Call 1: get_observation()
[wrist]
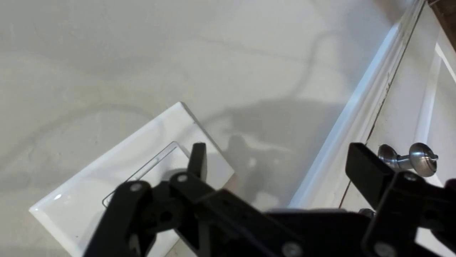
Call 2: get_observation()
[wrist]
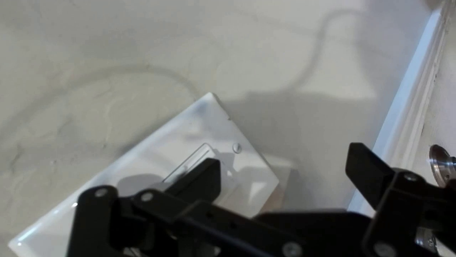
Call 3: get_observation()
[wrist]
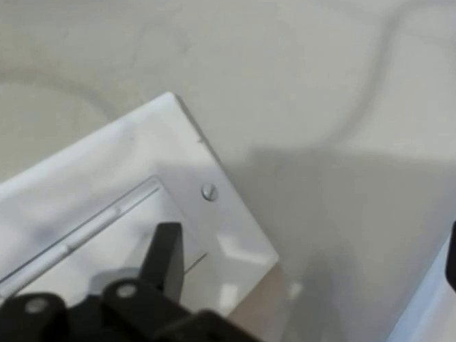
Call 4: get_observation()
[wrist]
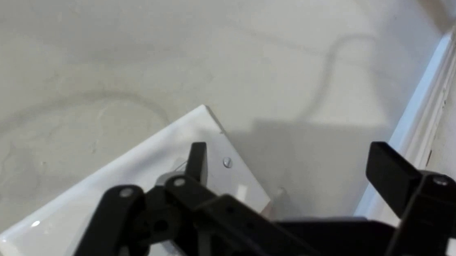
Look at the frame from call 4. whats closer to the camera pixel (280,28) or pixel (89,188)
pixel (89,188)
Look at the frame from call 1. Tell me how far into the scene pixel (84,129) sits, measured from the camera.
roughly 17.7 centimeters
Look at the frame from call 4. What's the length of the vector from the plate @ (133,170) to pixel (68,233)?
roughly 4.0 centimeters
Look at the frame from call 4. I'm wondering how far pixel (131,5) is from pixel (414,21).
roughly 52.9 centimeters
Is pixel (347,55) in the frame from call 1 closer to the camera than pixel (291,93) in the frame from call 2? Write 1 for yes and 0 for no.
0
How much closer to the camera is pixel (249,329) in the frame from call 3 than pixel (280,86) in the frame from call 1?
12.3 centimeters
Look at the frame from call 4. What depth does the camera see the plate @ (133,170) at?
roughly 15.7 centimeters
